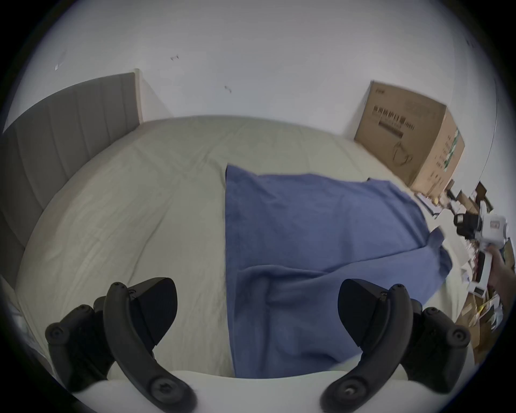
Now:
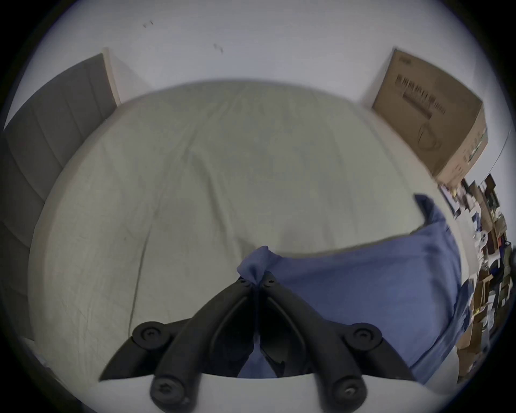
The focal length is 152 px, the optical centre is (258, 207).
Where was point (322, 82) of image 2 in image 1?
[309, 119]
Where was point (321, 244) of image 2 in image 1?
[286, 204]
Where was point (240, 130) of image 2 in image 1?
[241, 149]
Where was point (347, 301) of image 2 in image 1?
[304, 233]
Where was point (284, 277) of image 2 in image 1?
[261, 213]
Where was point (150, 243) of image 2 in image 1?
[180, 195]
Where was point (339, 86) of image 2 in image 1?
[324, 122]
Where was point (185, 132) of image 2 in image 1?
[204, 146]
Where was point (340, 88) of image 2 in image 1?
[325, 123]
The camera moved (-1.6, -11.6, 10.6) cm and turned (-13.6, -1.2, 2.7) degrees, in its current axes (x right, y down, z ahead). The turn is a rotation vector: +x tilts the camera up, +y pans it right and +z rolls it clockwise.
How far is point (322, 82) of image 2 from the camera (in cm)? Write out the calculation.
Same point in image 1: (309, 119)
Lens distortion: too large to triangulate
Depth: about 58.0 cm
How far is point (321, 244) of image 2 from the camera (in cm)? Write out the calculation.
Same point in image 1: (286, 204)
Lens distortion: too large to triangulate
Depth: about 16.3 cm
